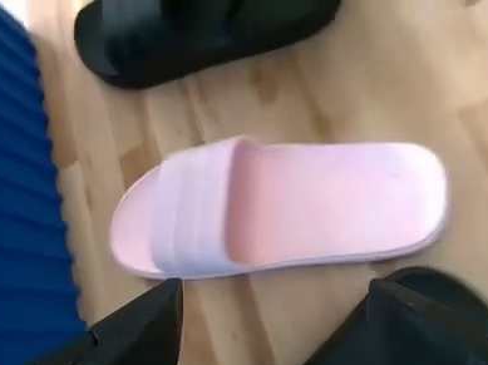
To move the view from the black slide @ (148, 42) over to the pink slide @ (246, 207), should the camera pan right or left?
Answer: Right.
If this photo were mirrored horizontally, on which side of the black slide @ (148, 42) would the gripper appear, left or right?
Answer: Left.
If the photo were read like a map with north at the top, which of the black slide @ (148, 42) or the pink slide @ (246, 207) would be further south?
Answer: The pink slide.
